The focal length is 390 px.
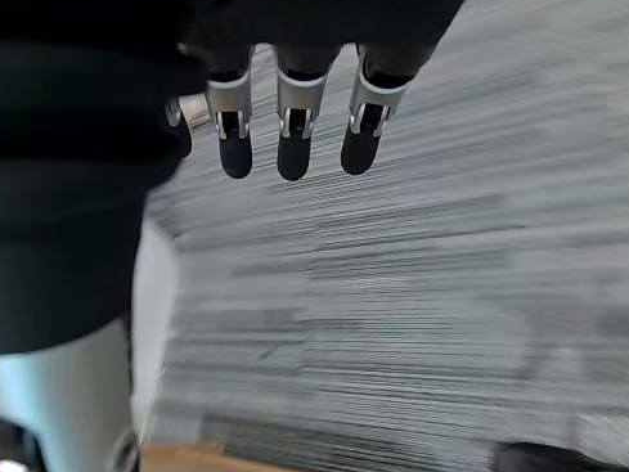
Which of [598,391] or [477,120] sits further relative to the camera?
[477,120]

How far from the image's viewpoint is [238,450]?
70.0cm

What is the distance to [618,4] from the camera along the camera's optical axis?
27.36 inches

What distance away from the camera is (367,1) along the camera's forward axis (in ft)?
0.21

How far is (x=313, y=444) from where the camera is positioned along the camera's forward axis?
64.5 cm

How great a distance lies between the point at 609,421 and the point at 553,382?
6.8cm

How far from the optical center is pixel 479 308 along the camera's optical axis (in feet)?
2.01

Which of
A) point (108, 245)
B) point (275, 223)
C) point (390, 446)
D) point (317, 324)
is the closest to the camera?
point (108, 245)

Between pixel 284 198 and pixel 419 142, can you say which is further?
pixel 284 198

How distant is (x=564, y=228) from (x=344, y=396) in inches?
16.41

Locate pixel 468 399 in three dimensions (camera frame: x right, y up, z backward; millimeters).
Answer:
(220, -236, -574)

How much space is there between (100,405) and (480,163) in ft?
2.35

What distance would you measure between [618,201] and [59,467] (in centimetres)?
70.6

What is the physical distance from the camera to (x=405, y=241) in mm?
700

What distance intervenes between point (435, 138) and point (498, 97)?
0.12m

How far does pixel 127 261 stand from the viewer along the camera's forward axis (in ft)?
0.21

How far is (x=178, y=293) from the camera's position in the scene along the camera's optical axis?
926 mm

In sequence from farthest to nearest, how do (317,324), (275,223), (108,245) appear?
(275,223) → (317,324) → (108,245)

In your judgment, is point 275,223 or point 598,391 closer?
point 598,391

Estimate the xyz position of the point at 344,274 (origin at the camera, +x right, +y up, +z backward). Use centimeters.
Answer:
(5.4, -7.3, -73.3)

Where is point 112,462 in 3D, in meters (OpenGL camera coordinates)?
(-0.039, -0.043, -0.068)

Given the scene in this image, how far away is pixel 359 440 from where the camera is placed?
0.62m

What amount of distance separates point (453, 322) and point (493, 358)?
72 millimetres
